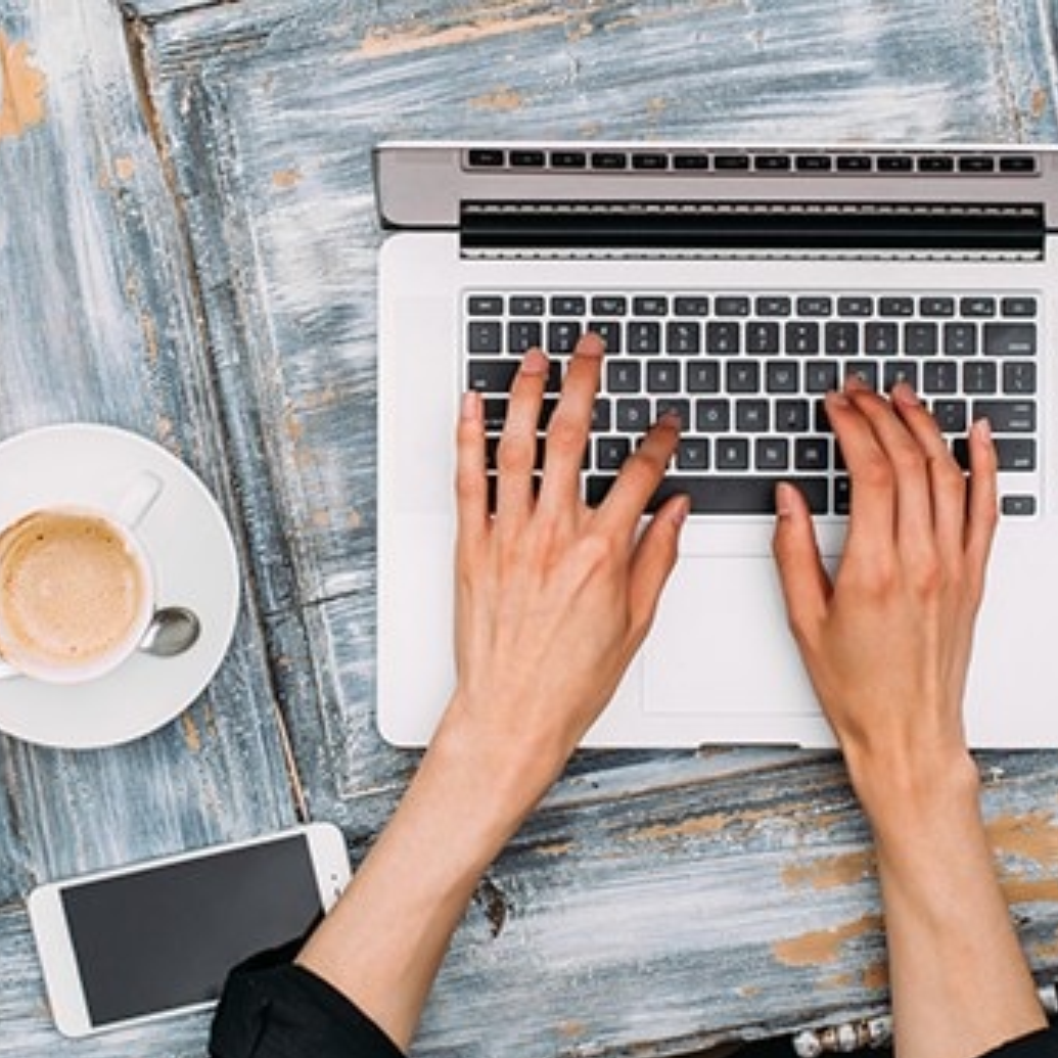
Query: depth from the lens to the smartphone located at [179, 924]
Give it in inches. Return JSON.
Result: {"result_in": 46.8}
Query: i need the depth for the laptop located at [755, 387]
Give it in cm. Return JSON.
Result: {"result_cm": 118.1}
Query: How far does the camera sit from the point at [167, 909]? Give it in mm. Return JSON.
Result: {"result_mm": 1190}
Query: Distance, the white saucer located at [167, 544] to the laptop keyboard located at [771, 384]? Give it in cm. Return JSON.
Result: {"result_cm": 29.1}
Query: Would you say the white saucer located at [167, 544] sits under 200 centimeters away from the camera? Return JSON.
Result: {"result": true}
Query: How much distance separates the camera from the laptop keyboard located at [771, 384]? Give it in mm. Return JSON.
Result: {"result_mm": 1181}
